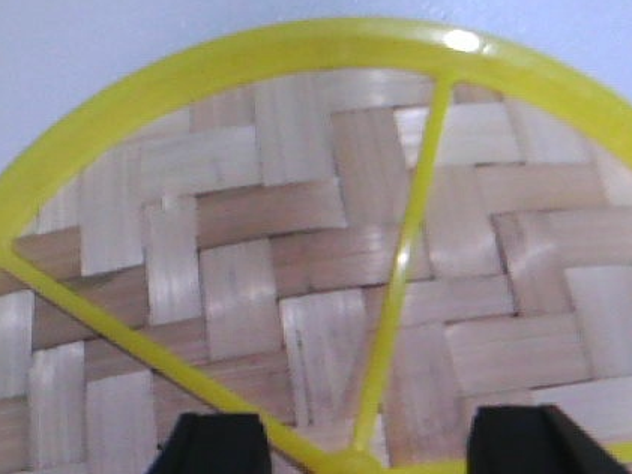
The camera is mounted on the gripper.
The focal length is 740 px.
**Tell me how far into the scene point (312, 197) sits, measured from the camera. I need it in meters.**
0.164

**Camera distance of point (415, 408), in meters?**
0.150

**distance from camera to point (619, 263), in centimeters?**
16.3

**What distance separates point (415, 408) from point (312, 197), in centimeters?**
5.1

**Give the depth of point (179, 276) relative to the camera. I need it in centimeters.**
16.1

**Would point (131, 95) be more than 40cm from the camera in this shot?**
no

